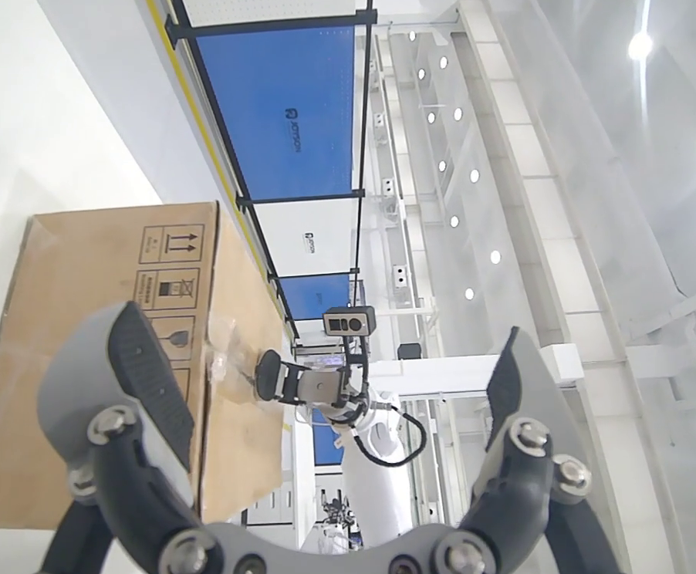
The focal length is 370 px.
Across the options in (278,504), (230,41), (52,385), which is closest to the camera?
(52,385)

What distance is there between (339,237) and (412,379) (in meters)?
2.35

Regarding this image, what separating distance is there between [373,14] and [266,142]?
44.05 inches

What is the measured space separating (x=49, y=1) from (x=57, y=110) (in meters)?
1.31

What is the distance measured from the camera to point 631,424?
4.55 m

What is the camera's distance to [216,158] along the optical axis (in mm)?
2785

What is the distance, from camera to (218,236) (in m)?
0.28

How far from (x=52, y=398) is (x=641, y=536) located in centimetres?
600.3

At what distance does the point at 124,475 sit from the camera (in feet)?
0.22

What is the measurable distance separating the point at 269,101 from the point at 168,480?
9.270 feet

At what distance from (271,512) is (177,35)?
333.0 centimetres

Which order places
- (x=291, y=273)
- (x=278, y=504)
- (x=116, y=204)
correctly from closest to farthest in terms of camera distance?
(x=116, y=204) < (x=278, y=504) < (x=291, y=273)

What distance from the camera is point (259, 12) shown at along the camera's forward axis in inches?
80.84

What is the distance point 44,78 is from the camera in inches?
12.45

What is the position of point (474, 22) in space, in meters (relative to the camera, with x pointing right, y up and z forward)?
(2.217, 4.649, 6.705)

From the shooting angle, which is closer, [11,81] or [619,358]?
[11,81]

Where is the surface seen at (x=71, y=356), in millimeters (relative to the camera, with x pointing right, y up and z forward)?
(-66, -16, 82)

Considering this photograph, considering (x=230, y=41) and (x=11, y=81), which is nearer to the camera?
(x=11, y=81)

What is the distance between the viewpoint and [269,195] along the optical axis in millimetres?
3330

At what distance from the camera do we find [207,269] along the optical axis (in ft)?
0.88

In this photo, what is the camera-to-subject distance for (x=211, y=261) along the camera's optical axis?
0.893 feet

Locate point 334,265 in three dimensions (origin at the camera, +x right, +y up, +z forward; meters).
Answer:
(-0.153, 0.247, 4.379)

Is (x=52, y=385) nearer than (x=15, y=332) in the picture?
Yes
